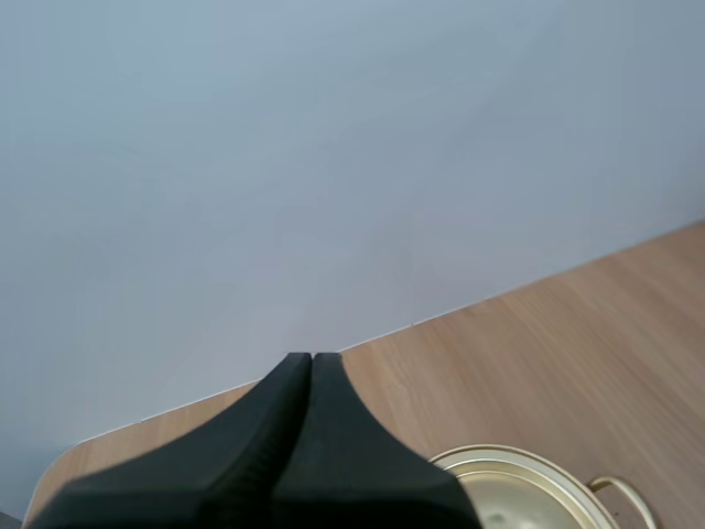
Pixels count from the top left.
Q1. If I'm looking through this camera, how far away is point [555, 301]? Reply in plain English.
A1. 53.5 cm from the camera.

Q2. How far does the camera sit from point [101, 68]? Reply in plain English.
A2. Its depth is about 30.4 cm.

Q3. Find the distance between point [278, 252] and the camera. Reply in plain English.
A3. 43.8 cm, roughly.

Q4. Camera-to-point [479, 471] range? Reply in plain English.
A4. 33.7 cm, roughly.

